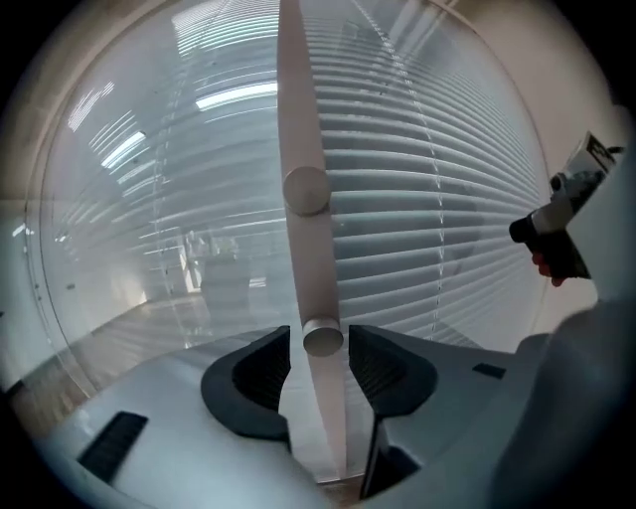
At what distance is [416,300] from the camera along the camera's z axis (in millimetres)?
168

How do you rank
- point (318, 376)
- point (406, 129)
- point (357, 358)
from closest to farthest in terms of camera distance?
point (357, 358) < point (318, 376) < point (406, 129)

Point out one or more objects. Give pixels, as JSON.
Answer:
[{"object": "upright white strip", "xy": [296, 110]}]

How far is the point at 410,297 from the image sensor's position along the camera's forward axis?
0.166m

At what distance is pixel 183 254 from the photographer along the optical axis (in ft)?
0.402

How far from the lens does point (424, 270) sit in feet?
0.544

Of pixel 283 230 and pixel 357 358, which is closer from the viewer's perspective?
pixel 357 358

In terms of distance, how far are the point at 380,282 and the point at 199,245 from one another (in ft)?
0.635

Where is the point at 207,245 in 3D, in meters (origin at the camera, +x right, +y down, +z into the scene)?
(-0.107, -0.009, 0.125)

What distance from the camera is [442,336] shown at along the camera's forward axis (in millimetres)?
184

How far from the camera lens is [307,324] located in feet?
0.327

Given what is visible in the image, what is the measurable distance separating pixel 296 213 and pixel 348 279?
8.9cm

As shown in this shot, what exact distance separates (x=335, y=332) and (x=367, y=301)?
80 mm

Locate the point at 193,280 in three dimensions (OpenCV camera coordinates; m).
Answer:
(-0.128, 0.027, 0.127)

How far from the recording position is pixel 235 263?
131 mm

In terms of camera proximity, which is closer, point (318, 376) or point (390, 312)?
point (318, 376)

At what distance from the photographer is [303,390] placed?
15.7 cm

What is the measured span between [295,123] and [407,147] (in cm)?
14.1
